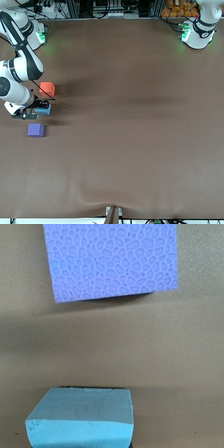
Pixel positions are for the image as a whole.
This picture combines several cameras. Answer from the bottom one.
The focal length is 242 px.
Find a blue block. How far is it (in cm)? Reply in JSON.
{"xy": [80, 443], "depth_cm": 13.9}
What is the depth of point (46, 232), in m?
0.09
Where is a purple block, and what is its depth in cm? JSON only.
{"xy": [109, 257], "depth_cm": 9.8}
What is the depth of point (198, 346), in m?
0.17
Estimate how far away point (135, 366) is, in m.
0.18
